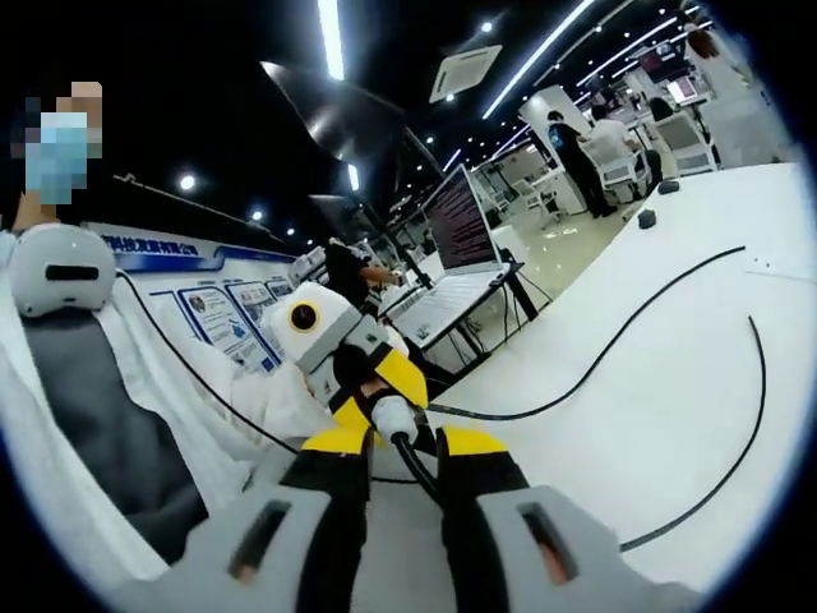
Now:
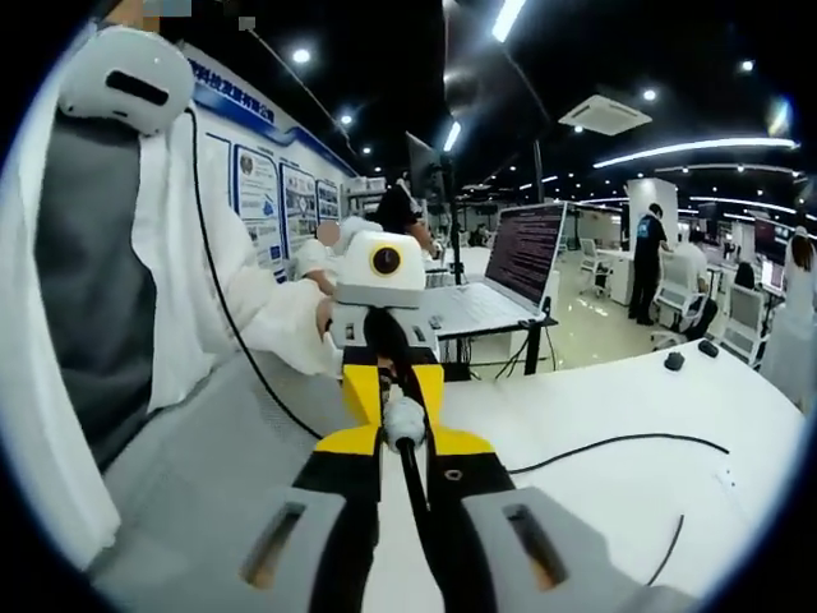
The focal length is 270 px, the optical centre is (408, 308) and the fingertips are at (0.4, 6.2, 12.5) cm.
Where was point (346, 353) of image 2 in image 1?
[331, 405]
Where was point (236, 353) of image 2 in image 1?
[267, 451]
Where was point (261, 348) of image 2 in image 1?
[285, 437]
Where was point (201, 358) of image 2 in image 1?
[235, 467]
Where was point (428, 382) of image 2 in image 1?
[396, 372]
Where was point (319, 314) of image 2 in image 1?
[308, 388]
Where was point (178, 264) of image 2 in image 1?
[177, 401]
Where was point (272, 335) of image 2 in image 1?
[286, 422]
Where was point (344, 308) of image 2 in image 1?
[317, 373]
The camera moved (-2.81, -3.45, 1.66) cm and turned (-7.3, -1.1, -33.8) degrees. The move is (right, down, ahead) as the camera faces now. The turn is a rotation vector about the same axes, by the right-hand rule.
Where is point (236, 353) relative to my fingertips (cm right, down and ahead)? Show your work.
In image 1: (267, 451)
Lens distortion: large, but it has little effect on this depth
Without the rotation = (267, 451) rotated by (7.3, 1.1, 33.8) degrees = (235, 316)
Parallax in y = 316 − 353 = -37 px
Pixels from centre = 316 − 308 = 8 px
Depth = (focal length × move down − pixels from centre × move ahead) / parallax = (270 × (-3.45) − 8 × 1.66) / (-37) = (-931.5 − 13.28) / (-37) = -944.78 / (-37) = 25.5 cm
Right of the camera ≈ -19.2 cm
Down from the camera ≈ 5.0 cm
From the fingertips = (right, down, depth) − fingertips = (-19.2, 5.0, 25.5) − (0.4, 6.2, 12.5) = (-19.6, -1.2, 13.0) cm
Between the fingers? no
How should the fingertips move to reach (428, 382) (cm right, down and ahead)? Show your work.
In image 1: (396, 372)
Lens distortion: small
Without the rotation = (396, 372) rotated by (7.3, 1.1, 33.8) degrees = (378, 323)
Parallax in y = 323 − 382 = -59 px
Pixels from centre = 323 − 308 = 15 px
Depth = (focal length × move down − pixels from centre × move ahead) / parallax = (270 × (-3.45) − 15 × 1.66) / (-59) = (-931.5 − 24.9) / (-59) = -956.4 / (-59) = 16.2 cm
Right of the camera ≈ 1.2 cm
Down from the camera ≈ 4.6 cm
From the fingertips = (right, down, depth) − fingertips = (1.2, 4.6, 16.2) − (0.4, 6.2, 12.5) = (0.8, -1.6, 3.7) cm
Between the fingers? no
